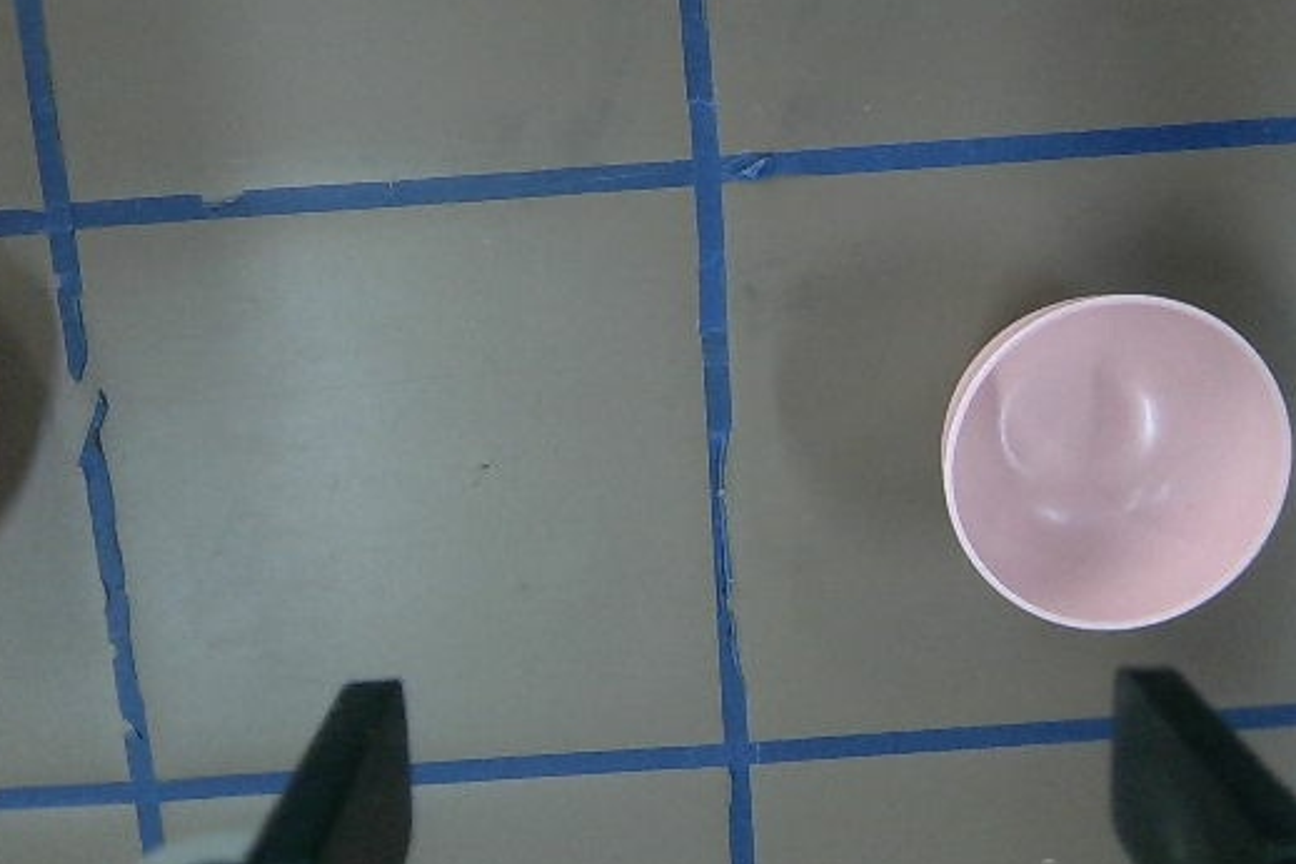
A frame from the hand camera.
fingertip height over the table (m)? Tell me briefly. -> The drop is 0.279 meters.
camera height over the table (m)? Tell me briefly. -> It's 0.429 meters up.
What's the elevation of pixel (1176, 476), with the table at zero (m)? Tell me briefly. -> It's 0.016 meters up.
